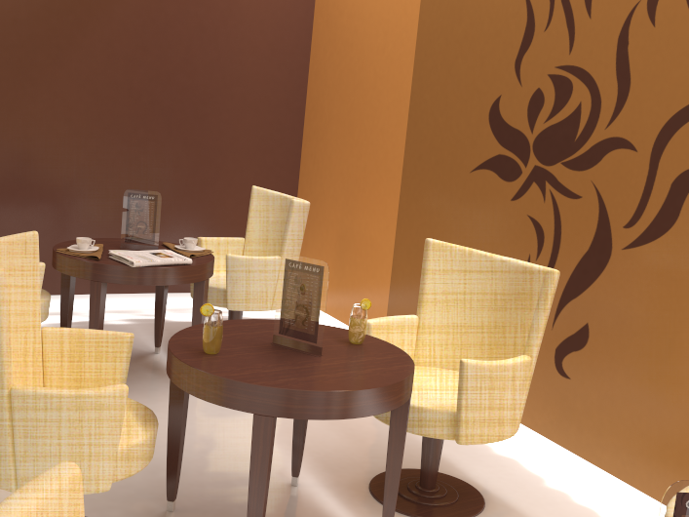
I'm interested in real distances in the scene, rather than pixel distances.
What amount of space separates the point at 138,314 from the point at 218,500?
2921 mm

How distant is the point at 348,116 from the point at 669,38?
2.77 m

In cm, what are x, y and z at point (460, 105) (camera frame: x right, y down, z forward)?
(64, -85, 481)

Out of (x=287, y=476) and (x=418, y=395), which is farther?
(x=287, y=476)

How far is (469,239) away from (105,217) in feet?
8.88

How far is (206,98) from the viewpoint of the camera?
245 inches

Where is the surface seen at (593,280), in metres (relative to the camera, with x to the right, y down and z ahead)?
(1.10, 0.10, 3.91)

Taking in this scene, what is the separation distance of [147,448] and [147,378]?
2.02 m

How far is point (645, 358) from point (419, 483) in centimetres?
106

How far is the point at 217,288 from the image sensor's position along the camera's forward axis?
5.02 m

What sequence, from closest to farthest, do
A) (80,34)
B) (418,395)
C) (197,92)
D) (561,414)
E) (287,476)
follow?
(418,395), (287,476), (561,414), (80,34), (197,92)

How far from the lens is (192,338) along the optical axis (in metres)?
3.08

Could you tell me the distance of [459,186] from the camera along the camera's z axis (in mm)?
4813

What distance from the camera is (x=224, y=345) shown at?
3.04m

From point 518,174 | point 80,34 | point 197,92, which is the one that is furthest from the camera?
point 197,92

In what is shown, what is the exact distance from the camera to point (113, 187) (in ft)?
19.7

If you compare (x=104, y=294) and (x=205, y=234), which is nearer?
(x=104, y=294)

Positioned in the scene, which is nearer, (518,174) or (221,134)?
(518,174)

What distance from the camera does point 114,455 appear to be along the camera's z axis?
99.8 inches

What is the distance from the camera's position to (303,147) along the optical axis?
6.64 metres

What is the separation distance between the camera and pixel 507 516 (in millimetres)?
3517

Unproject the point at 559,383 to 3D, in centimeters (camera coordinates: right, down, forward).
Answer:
(100, 58, 409)

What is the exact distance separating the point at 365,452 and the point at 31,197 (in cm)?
309
